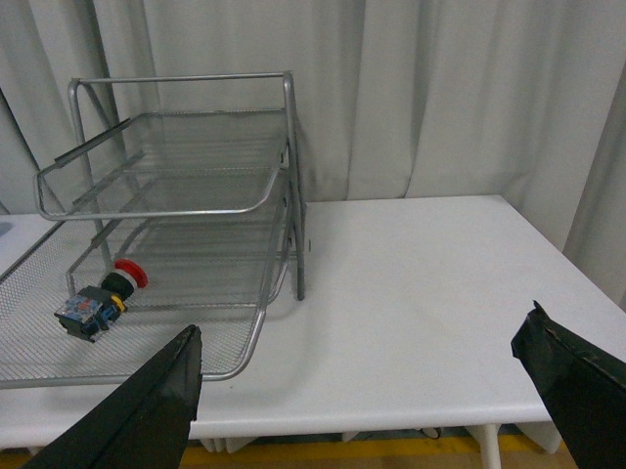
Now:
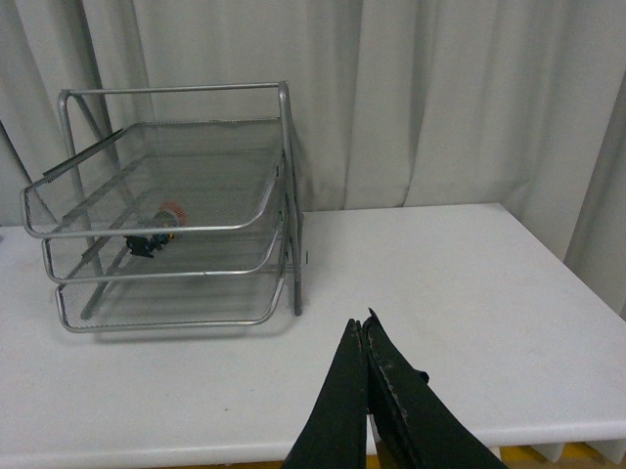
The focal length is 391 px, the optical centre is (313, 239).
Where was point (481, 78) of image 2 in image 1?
[483, 70]
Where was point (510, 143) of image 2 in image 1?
[510, 135]
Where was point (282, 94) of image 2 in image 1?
[287, 83]
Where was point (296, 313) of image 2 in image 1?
[299, 298]
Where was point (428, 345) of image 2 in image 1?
[427, 329]
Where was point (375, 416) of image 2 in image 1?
on the gripper
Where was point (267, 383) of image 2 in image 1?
[270, 363]
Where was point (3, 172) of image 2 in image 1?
[13, 160]
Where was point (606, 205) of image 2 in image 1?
[605, 197]
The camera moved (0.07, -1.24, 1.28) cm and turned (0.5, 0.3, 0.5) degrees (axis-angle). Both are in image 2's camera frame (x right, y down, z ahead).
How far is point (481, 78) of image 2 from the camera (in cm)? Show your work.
Same point in image 1: (483, 70)
Lens distortion: small
Corrected for the turn = (483, 70) rotated by (-0.5, -0.3, -0.5) degrees = (478, 73)
Shift in y = 73 − 78 = -5 px, too small to triangulate
Depth by eye ≈ 60.2 cm
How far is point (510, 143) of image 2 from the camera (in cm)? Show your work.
Same point in image 1: (510, 135)
Lens distortion: small
Corrected for the turn = (510, 135) rotated by (-0.5, -0.3, -0.5) degrees = (506, 137)
Shift in y = 137 − 143 = -6 px, too small to triangulate
Depth by eye ≈ 67.4 cm
